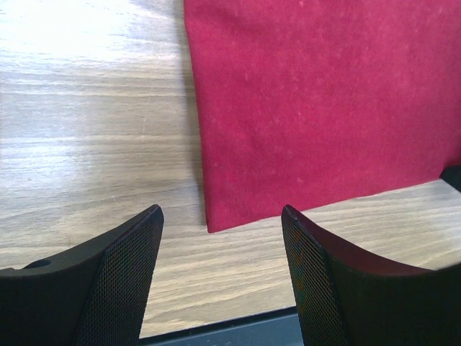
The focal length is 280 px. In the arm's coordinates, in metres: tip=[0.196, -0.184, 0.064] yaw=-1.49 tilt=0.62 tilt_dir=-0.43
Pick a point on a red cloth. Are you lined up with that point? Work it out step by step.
Red cloth: at (328, 99)
Spot straight below the gripper: (198, 179)
Offset right in the picture ≈ 0.097 m
Offset up in the picture ≈ 0.052 m
Picture right, in the arm's axes = (cos(yaw), sin(yaw)) = (cos(-1.49), sin(-1.49)) = (0.081, -0.997)
Picture up, in the arm's axes = (-sin(yaw), cos(yaw)) = (0.997, 0.081)
Move = offset right × picture right + offset up × picture up = 0.097 × (0.081, -0.997) + 0.052 × (0.997, 0.081) = (0.060, -0.092) m
New position = tip + move = (0.196, -0.184) + (0.060, -0.092) = (0.256, -0.276) m
Distance to move = √(0.060² + (-0.092)²) = 0.110 m
Lined up (within 0.02 m)? 0.110 ≥ 0.02, so no
